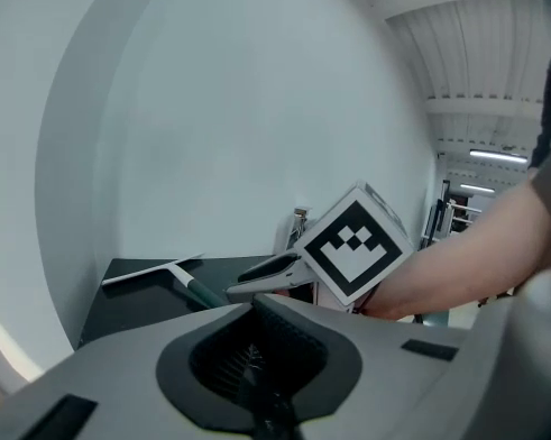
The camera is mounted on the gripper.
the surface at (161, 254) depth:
13.2 inches
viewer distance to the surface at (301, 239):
5.2 inches
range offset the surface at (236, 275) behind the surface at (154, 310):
6.9 inches
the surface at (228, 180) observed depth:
15.5 inches
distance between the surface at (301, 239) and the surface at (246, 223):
13.2 inches
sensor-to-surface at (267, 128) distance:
16.6 inches
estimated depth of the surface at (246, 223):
17.8 inches
